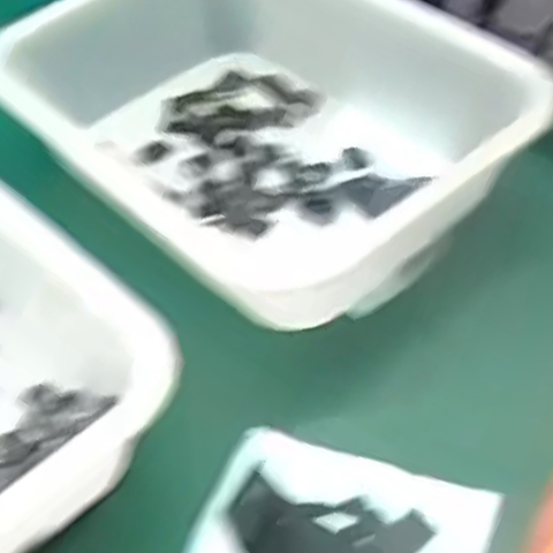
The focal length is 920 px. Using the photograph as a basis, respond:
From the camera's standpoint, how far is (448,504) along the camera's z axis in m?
0.349

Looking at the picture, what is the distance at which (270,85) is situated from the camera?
0.540 metres

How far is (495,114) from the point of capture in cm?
44.6

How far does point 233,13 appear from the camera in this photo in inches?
21.91

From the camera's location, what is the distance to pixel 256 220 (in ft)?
1.510

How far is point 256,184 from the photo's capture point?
479 millimetres

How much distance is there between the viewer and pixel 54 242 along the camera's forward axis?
0.371 meters

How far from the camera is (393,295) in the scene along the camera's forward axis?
1.363ft

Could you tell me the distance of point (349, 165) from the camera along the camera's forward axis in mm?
490
